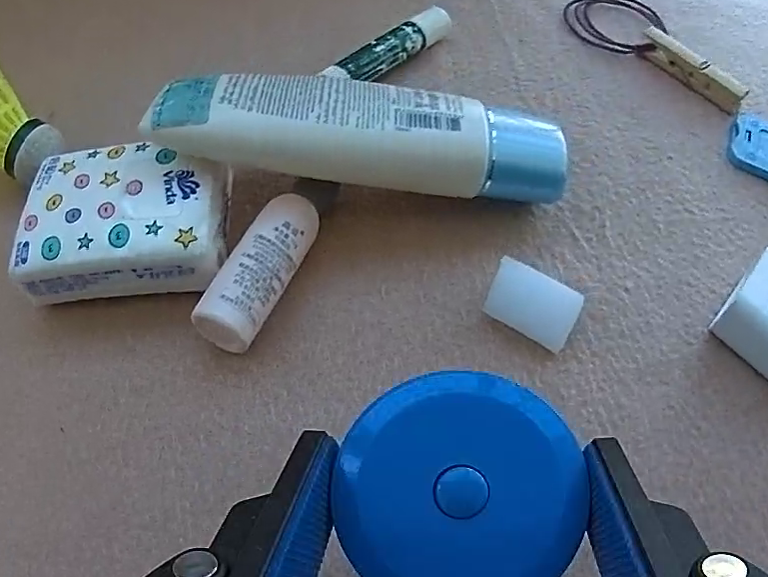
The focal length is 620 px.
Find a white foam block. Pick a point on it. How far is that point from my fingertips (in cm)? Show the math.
Where the fingertips would meet: at (458, 444), depth ≈ 13.1 cm
White foam block: at (534, 301), depth ≈ 19.0 cm
Ahead = object depth − fingertip depth = 19.0 − 13.1 = 5.9 cm
Right of the fingertips ≈ 2.4 cm
Down from the fingertips ≈ -2.9 cm
Total distance = √(ahead² + right² + down²) = √(5.9² + 2.4² + (-2.9)²) = 7.0 cm
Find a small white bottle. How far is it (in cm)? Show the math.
Position in the image: (258, 271)
Edge pixels: (238, 242), (293, 277)
Span in the image = √((293 − 238)² + (277 − 242)²) = 65 px
Real span ≈ 2.0 cm
Depth = focal length × real span ÷ span in the image = 620 × 2.0 ÷ 65 = 19.1 cm
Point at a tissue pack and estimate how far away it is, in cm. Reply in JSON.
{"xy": [123, 224], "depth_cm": 17.1}
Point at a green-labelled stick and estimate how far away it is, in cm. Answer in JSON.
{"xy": [392, 49], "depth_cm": 24.7}
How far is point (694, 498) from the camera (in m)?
0.172
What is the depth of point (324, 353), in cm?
18.7
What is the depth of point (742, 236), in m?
0.228
